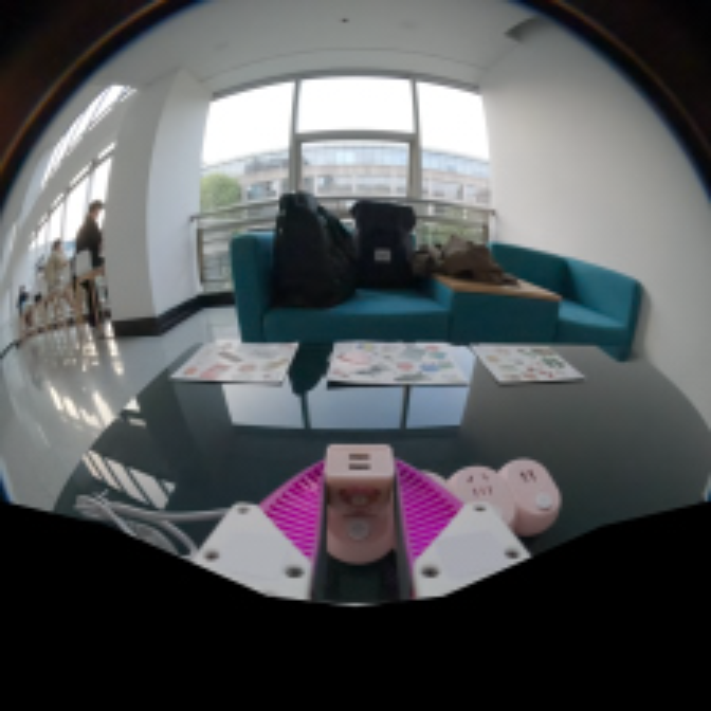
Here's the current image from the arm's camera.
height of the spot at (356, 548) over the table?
Roughly 2.7 centimeters
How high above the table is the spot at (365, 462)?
Roughly 9.5 centimeters
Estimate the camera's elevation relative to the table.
Roughly 20.2 centimeters
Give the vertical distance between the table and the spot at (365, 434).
Roughly 0.0 centimeters
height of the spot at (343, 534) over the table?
Roughly 3.7 centimeters
